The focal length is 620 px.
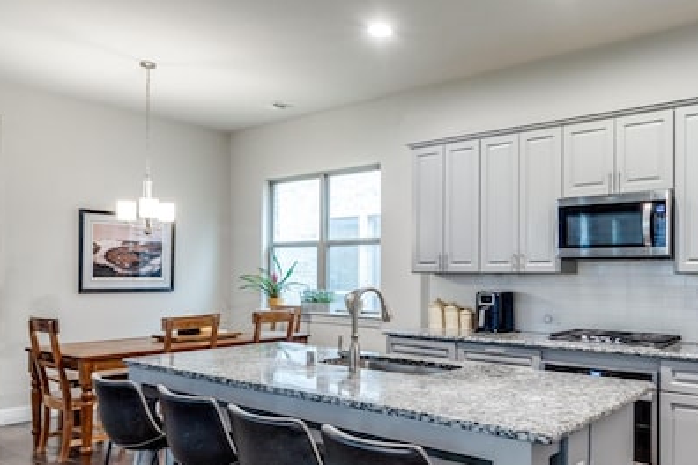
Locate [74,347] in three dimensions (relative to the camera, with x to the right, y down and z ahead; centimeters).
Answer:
(-207, 90, 491)

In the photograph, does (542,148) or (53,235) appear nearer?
(542,148)

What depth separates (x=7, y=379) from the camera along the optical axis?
5.60 metres

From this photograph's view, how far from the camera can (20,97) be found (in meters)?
5.86

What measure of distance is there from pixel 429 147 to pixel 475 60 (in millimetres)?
735

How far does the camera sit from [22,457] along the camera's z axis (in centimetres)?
459

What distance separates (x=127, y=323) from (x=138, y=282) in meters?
0.42

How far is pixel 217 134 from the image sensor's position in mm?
7360

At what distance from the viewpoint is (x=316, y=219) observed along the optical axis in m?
6.53

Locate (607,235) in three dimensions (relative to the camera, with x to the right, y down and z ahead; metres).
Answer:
(1.69, 0.02, 3.90)

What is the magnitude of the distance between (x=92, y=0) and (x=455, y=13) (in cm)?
217

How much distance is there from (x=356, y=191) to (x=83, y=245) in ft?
8.63

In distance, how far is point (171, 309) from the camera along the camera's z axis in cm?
676

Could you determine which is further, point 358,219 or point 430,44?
point 358,219

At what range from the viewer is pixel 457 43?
4401 millimetres

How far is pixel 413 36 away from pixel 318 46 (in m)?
0.71

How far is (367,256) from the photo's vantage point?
5.99 metres

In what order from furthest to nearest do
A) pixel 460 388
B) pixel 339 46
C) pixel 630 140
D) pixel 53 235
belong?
1. pixel 53 235
2. pixel 339 46
3. pixel 630 140
4. pixel 460 388

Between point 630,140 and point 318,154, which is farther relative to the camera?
point 318,154

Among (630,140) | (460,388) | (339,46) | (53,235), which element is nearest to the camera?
(460,388)

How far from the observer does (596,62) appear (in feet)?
14.2

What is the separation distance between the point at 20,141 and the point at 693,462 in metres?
5.84

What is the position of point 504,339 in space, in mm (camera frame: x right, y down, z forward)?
(1081, 737, 4135)
